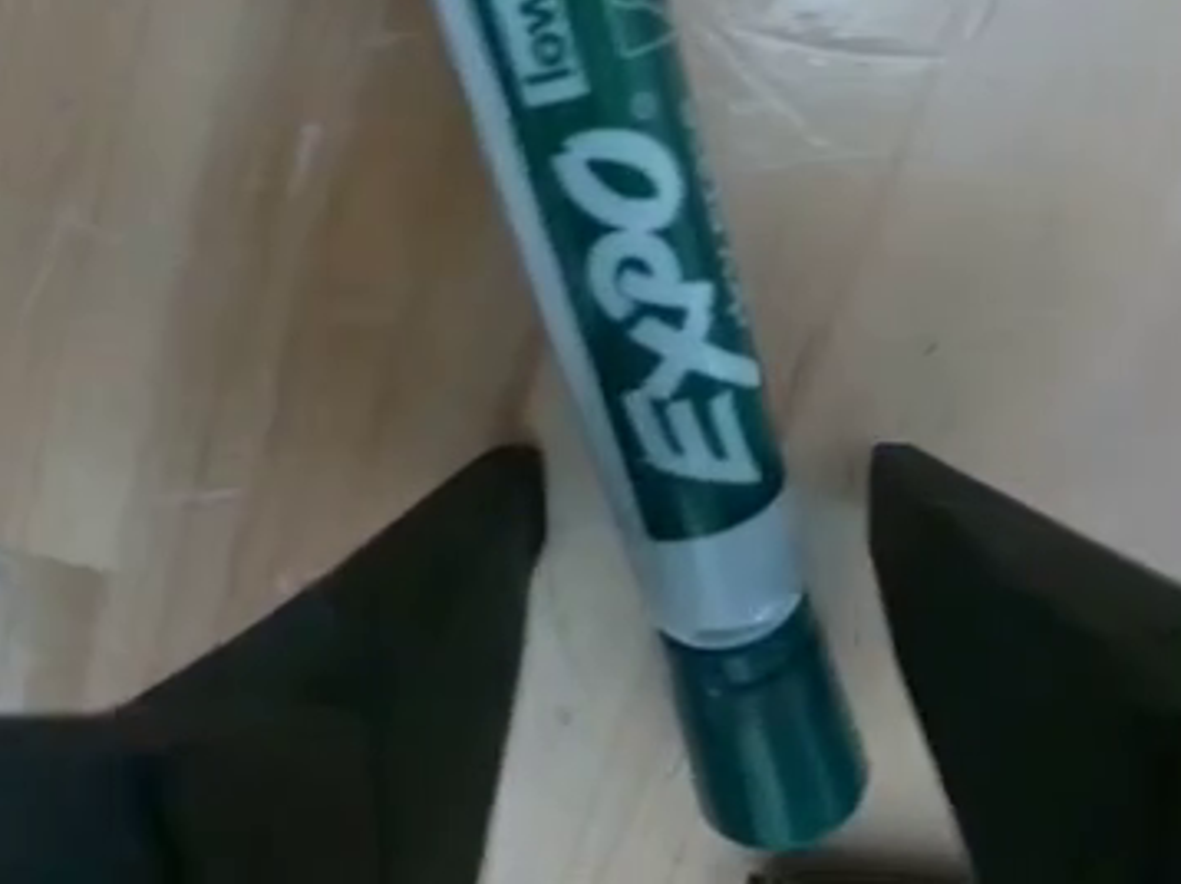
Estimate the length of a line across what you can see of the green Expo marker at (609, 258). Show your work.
Real size ≈ 1.3 cm
Edge pixels: (532, 283), (718, 224)
Size in pixels = √((718 - 532)² + (283 - 224)²) = 195 px
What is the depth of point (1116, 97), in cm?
8.6
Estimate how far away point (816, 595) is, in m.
0.10
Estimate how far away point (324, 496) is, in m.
0.09
